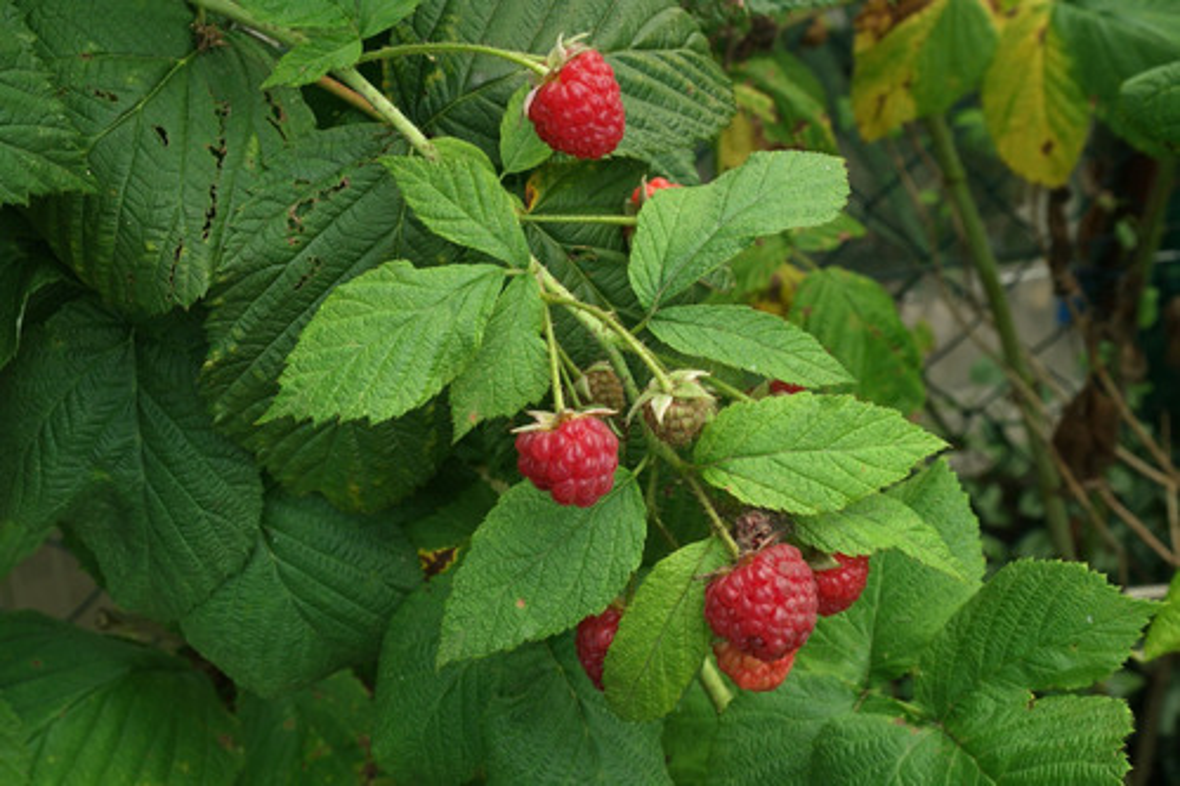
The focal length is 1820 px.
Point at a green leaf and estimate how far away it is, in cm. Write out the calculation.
Location: (279, 300)
Edges: (307, 135), (336, 503)
Apparent size = sqrt((336 - 307)^2 + (503 - 135)^2) = 369 px
Real size: about 7.1 cm
Distance = focal length * real size / apparent size = 1820 * 7.1 / 369 = 35.0 cm
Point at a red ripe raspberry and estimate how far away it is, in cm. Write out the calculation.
Location: (765, 603)
Edges: (730, 640), (803, 560)
Apparent size = sqrt((803 - 730)^2 + (640 - 560)^2) = 108 px
Real size: about 1.8 cm
Distance = focal length * real size / apparent size = 1820 * 1.8 / 108 = 30.3 cm
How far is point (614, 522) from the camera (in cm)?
31.3
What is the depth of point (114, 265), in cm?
34.7
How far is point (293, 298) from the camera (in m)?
0.346
